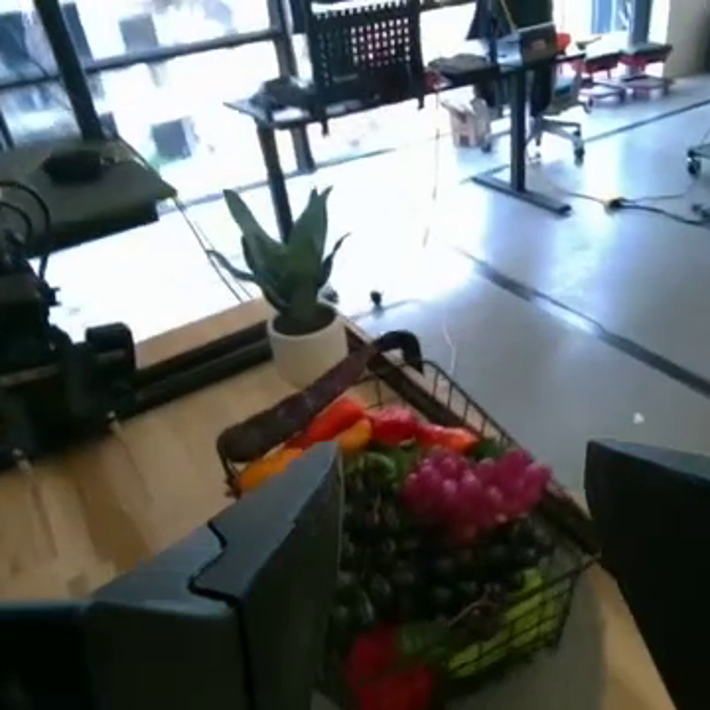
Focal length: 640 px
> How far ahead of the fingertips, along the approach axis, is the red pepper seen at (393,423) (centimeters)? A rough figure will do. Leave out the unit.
40
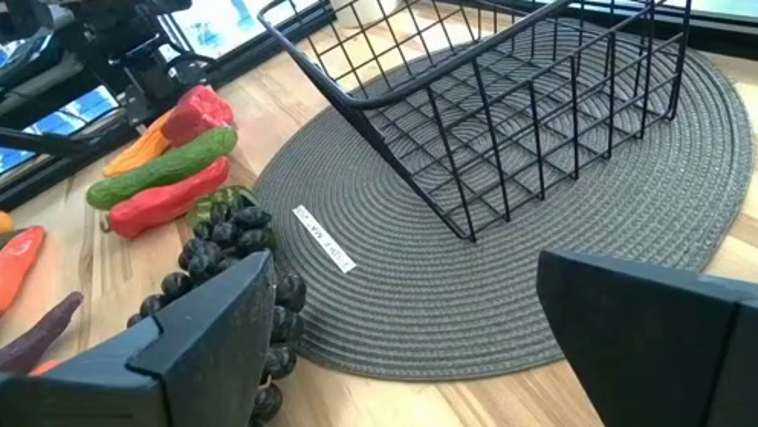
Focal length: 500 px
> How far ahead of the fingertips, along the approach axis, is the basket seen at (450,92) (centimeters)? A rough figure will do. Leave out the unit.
36
